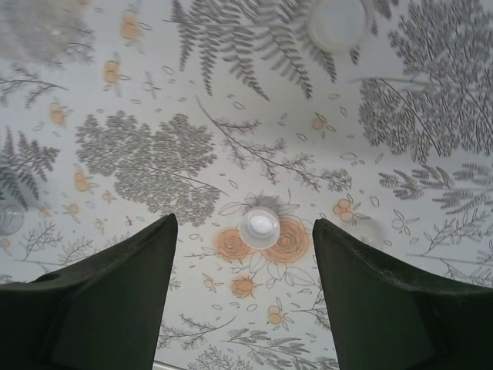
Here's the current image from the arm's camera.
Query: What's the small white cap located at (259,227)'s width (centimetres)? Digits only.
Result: 3.1
